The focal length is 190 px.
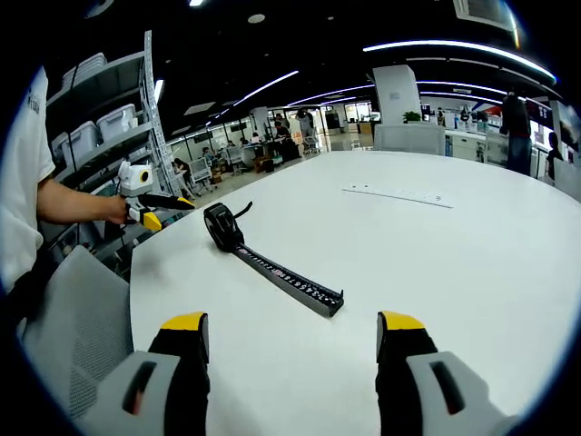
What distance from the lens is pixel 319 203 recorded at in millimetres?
461

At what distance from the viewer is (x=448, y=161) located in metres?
0.606

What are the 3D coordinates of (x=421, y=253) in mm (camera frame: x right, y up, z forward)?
(185, -43, 232)

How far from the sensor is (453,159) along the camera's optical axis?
628 millimetres

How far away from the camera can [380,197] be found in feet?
1.384

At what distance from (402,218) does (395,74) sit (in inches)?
215.94

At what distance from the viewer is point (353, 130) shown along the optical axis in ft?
17.133

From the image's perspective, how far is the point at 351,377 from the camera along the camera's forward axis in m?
0.123

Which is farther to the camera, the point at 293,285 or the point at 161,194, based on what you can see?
the point at 161,194

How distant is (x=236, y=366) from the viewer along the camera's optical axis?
0.150m

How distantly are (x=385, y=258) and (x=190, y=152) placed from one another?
6.408 meters

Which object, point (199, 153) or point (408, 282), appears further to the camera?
point (199, 153)

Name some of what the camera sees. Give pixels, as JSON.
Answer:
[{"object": "white chair", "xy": [77, 328]}]

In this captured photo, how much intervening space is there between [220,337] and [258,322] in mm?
52

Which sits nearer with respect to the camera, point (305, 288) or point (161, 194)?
point (305, 288)

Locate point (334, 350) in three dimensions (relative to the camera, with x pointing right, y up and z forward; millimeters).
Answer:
(39, -121, 153)

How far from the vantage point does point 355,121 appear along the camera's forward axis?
16.815 ft

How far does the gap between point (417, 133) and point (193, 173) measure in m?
4.278
